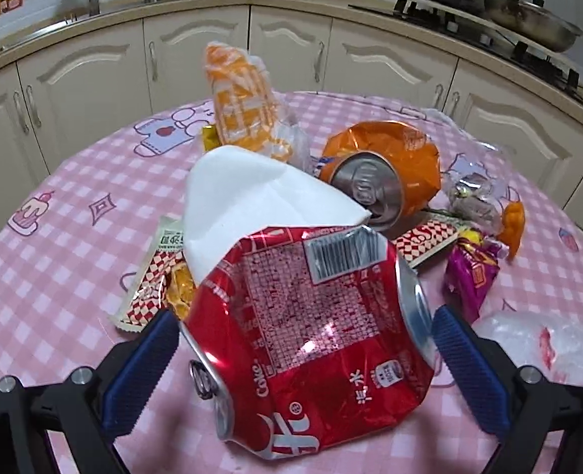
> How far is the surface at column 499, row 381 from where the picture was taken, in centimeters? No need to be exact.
6 centimeters
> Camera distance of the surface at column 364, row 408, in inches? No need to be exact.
4 inches
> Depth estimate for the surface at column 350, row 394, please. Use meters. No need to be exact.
0.11 meters
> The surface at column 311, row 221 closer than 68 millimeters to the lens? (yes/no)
No
